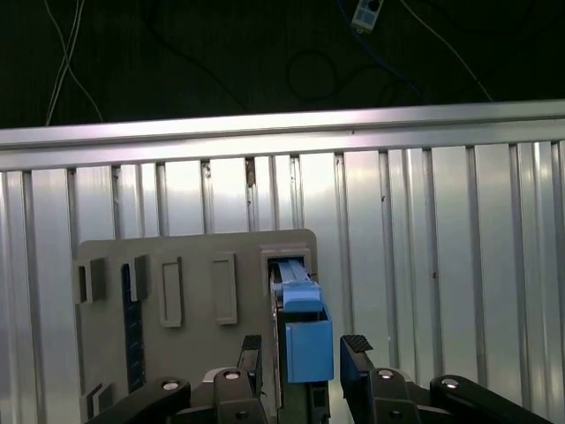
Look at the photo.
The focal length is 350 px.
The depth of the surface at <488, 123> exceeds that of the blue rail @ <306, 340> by 161 mm.
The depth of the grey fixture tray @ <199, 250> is 303 mm.
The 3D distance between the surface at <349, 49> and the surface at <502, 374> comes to 1079 mm.
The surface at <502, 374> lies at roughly 314 mm from the camera.
